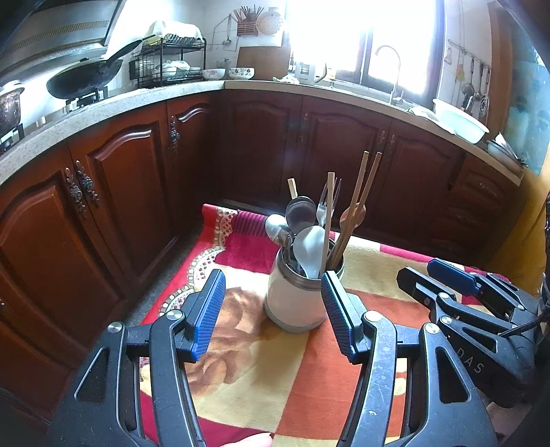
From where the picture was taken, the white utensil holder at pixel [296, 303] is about 249 mm away.
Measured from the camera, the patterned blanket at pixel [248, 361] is 253 mm away.
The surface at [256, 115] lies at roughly 926 mm from the camera.
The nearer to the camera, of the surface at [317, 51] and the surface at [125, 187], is the surface at [125, 187].
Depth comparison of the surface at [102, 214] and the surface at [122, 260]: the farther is the surface at [122, 260].
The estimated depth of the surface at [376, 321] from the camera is 76 mm.
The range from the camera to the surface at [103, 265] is 531 mm.
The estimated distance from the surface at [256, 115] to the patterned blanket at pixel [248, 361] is 988 mm.
